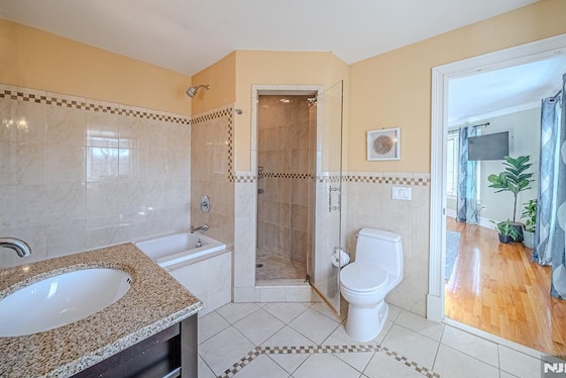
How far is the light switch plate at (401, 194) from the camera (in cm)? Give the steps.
Edges: (391, 193), (412, 193)
True size ≈ 18.3 cm
Size in the image = 412 - 391 = 21 px
Focal length ≈ 240 px
Depth = focal length · true size / size in the image = 240 · 18.3 / 21 = 209.1 cm
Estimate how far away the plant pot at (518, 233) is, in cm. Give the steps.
Edges: (518, 222), (518, 242)
True size ≈ 33.1 cm
Size in the image = 242 - 222 = 20 px
Depth = focal length · true size / size in the image = 240 · 33.1 / 20 = 397.2 cm
